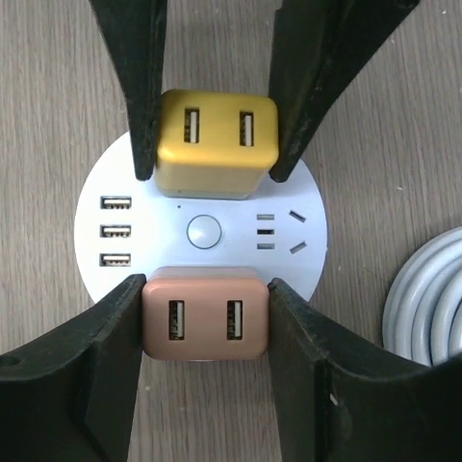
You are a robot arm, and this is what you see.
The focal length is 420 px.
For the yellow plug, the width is 0.038 m.
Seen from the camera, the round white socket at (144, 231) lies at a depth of 0.174 m.
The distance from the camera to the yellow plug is 0.133 m.
